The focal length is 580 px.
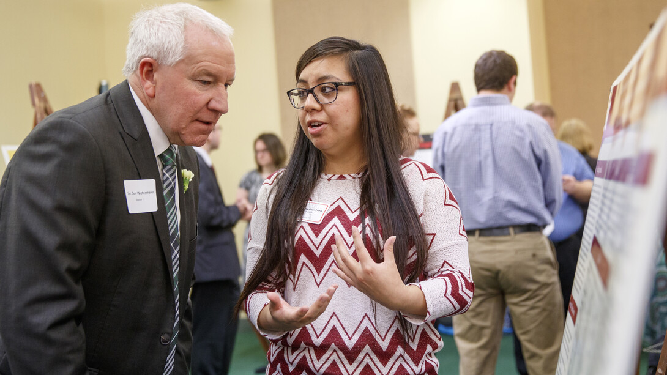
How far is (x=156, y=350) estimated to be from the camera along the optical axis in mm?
1376

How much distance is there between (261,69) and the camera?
20.6 ft

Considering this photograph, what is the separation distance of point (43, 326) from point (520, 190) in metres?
2.31

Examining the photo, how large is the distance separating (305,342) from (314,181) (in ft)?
1.36

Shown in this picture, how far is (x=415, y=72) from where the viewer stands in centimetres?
590

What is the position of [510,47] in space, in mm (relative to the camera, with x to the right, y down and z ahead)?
(1710, -1352, 5559)

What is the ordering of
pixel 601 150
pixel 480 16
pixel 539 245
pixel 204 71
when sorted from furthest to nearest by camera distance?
pixel 480 16
pixel 539 245
pixel 204 71
pixel 601 150

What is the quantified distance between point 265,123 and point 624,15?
402cm

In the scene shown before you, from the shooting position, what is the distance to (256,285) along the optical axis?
1470mm

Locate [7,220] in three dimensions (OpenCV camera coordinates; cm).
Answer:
(-68, 7, 120)

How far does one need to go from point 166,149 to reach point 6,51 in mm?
4348

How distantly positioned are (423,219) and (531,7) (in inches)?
197

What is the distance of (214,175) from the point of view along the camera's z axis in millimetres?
3568

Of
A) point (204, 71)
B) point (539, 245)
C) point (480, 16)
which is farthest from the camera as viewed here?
point (480, 16)

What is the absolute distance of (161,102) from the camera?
1.40 m

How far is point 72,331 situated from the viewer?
1.19 m

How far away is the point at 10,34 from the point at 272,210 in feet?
15.1

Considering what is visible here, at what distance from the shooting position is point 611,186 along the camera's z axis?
767 mm

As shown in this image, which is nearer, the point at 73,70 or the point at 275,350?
the point at 275,350

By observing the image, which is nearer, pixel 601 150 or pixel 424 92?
pixel 601 150

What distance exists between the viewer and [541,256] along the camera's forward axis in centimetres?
287

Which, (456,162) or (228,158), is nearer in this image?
(456,162)

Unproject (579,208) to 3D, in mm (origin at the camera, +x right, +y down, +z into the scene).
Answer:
(1467, 124, 3432)
